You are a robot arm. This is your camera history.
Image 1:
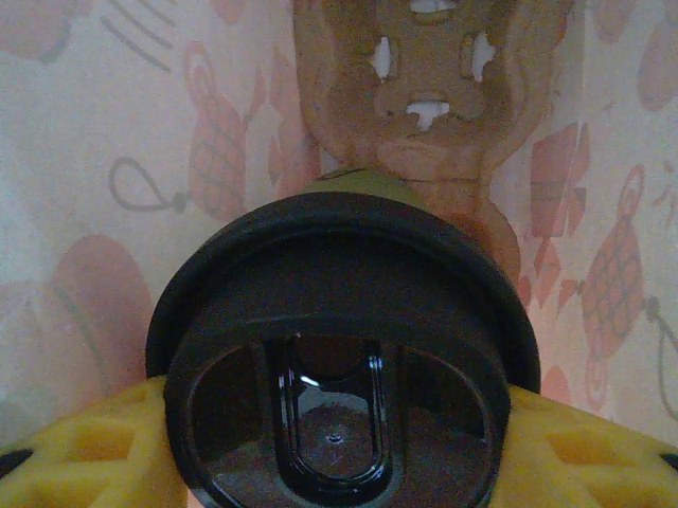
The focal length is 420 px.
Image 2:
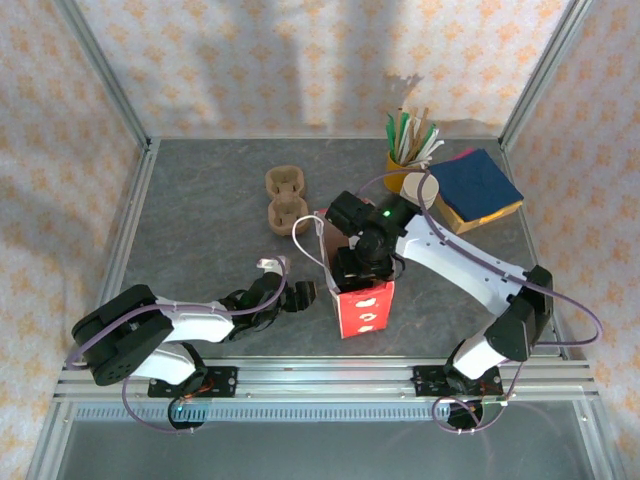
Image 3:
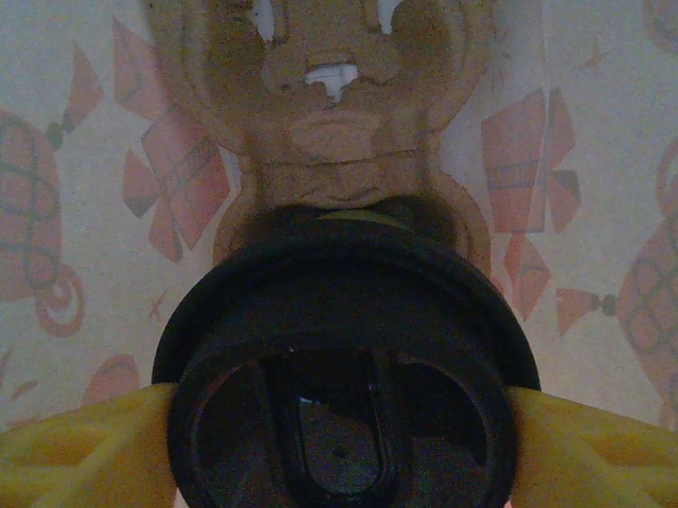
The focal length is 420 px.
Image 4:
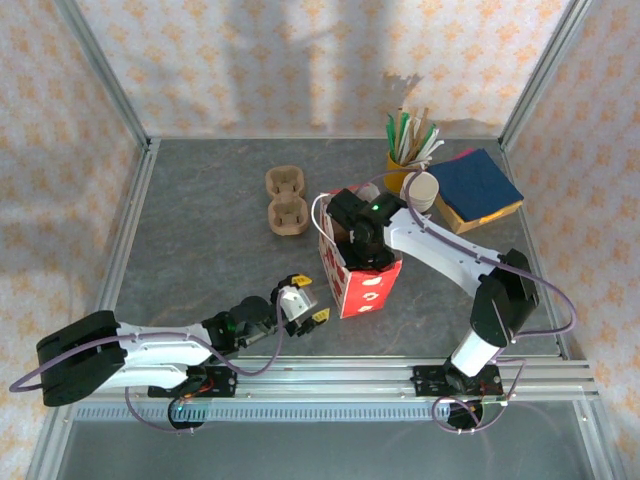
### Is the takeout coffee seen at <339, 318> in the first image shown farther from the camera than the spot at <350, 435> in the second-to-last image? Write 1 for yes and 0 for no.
0

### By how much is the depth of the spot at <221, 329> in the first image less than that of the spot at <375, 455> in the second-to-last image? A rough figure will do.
2 centimeters

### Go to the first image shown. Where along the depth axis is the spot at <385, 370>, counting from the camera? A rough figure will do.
7 centimeters

